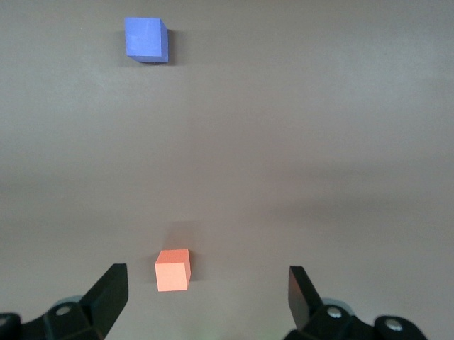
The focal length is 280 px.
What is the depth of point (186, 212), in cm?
58.4
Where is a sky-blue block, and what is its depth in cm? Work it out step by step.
Location: (145, 33)
Edge pixels: (125, 40), (167, 40)
Size in pixels = 167 - 125 = 42 px
Physical size ≈ 7.0 cm
Distance = focal length * physical size / size in pixels = 280 * 7.0 / 42 = 46.7 cm
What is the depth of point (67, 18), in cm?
49.8
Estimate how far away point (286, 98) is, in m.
0.538
